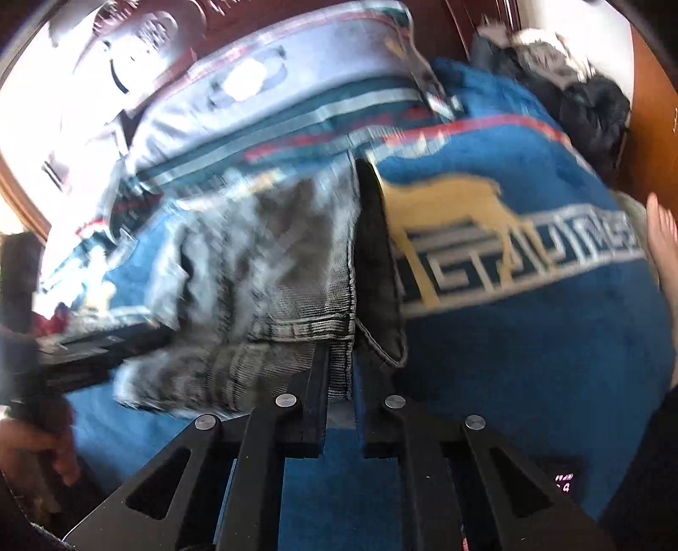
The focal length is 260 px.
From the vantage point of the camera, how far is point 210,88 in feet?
1.21

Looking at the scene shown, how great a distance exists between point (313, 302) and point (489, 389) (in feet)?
0.40

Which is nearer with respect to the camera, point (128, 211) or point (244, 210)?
point (244, 210)

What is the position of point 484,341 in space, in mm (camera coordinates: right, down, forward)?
(99, 39, 152)

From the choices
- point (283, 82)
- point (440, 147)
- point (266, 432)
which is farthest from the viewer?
point (283, 82)

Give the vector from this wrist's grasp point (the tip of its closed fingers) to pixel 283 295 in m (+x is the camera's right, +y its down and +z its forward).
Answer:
(-0.030, -0.030, 0.014)

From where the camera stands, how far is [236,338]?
0.15 meters

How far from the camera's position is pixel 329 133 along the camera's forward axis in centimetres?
32.5

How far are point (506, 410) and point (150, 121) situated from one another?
0.76 metres

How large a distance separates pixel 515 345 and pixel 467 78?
17.61 inches

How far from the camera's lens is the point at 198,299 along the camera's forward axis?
16.6cm

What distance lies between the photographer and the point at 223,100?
0.36m

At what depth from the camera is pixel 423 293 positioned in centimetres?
18.6

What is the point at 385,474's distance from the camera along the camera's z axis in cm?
12.3

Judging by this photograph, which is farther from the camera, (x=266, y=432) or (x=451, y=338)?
(x=451, y=338)

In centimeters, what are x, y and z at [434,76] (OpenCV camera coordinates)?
(17.4, -36.4, 32.8)

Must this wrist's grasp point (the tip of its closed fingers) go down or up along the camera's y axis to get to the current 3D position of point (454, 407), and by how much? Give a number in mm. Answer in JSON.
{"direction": "down", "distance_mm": 40}

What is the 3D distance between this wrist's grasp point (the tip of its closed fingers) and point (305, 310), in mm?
28

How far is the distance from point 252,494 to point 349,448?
0.12 m

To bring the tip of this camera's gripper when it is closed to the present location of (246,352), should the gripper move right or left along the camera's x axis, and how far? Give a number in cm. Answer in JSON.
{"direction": "left", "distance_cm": 5.1}

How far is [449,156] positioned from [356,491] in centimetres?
31.8

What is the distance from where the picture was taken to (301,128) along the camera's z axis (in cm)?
33.7

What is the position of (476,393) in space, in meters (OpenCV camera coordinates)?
(0.088, 0.069, 0.136)

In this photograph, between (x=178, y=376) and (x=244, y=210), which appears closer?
(x=178, y=376)

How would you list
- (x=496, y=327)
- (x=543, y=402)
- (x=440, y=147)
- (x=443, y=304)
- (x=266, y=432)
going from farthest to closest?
1. (x=440, y=147)
2. (x=443, y=304)
3. (x=496, y=327)
4. (x=543, y=402)
5. (x=266, y=432)

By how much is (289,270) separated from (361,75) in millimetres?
331

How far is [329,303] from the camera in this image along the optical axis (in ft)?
0.43
